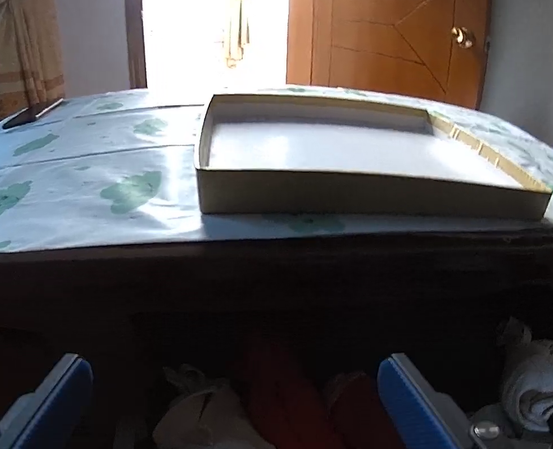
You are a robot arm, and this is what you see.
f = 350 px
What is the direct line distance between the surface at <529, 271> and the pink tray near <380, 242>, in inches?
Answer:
not in frame
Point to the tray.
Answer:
<357, 198>
